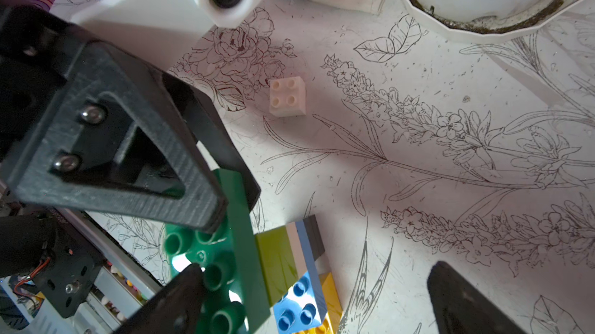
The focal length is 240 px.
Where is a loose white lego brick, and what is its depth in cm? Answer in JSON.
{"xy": [288, 96], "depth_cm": 23.6}
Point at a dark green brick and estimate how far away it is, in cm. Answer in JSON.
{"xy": [234, 257], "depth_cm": 9.7}
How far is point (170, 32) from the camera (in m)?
0.136
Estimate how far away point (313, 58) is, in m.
0.259
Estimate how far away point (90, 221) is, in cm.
30.6
